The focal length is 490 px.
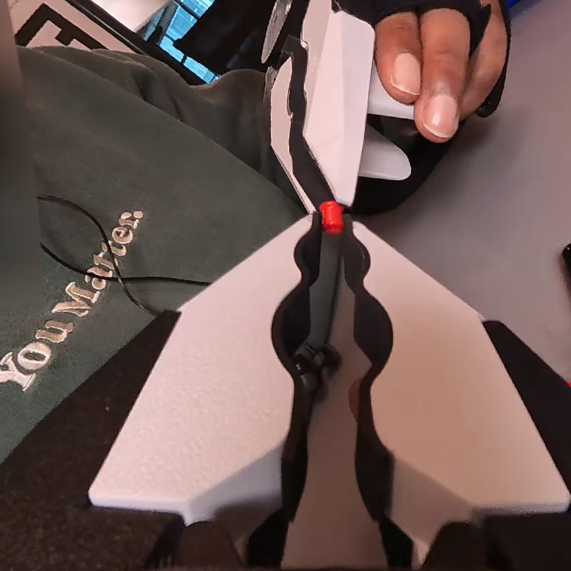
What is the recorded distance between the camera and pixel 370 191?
38.1cm

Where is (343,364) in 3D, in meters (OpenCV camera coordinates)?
(0.035, 0.046, 0.287)

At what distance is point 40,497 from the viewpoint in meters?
0.07

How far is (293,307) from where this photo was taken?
10.0cm

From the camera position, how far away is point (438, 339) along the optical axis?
88 mm

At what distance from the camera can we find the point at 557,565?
0.06 meters

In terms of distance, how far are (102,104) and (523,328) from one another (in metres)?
0.32

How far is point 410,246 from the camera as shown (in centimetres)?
29.6

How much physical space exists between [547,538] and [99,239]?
0.28m

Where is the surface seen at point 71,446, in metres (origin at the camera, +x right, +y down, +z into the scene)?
(-0.030, 0.023, 0.075)

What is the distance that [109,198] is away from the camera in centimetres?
31.4

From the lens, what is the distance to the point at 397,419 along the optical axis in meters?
0.07

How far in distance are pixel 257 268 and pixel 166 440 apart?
0.147 ft

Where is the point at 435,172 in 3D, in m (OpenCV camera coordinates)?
(0.103, -0.077, 0.324)

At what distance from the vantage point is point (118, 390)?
8.3cm
